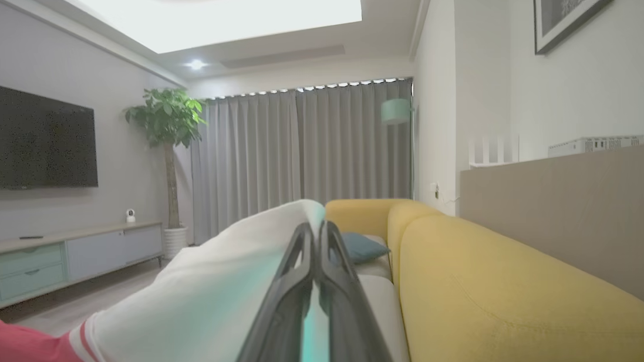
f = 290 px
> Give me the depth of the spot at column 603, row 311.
35 cm
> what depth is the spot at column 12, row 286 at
163 cm
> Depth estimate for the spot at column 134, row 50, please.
319 cm
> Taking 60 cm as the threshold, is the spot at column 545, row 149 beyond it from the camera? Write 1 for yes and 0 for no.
1
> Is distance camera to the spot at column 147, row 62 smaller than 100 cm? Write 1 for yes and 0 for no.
0
